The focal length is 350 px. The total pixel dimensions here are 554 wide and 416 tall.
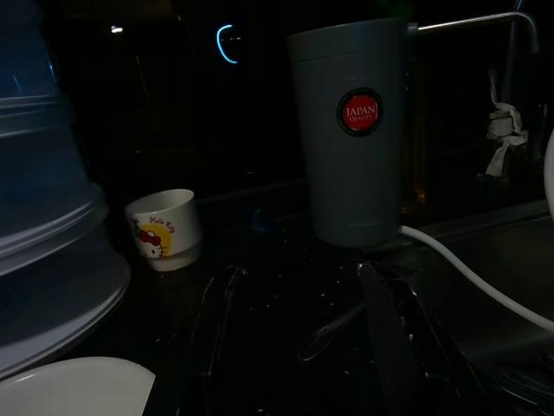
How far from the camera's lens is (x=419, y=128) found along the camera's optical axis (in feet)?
1.467

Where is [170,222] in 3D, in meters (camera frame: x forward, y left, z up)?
(0.405, 0.126, -0.017)

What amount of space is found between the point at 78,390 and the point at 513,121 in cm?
56.7

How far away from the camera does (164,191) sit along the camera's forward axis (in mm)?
458

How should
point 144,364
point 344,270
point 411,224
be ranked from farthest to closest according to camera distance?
point 411,224 → point 344,270 → point 144,364

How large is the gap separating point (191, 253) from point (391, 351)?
382 millimetres

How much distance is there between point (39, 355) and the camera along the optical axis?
30.4 cm

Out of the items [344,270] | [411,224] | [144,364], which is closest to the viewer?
[144,364]

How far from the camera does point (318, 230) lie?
1.446 ft

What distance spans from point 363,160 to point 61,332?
13.18 inches

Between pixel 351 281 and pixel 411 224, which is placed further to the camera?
pixel 411 224

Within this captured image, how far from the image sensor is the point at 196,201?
491 mm

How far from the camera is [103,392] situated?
0.679 feet

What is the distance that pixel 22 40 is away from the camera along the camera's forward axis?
1.168 ft

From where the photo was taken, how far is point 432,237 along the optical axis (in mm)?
453

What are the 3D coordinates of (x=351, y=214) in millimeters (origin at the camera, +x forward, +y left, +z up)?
(402, -79, -8)

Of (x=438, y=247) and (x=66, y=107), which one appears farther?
(x=438, y=247)

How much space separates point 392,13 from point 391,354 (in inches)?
17.97

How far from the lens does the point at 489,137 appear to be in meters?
0.512

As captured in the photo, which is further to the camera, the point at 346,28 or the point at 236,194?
the point at 236,194

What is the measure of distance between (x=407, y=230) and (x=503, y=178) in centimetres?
19.0

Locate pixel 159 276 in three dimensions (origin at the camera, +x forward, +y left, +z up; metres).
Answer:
(0.423, 0.146, -0.083)

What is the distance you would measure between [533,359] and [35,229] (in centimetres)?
61.4
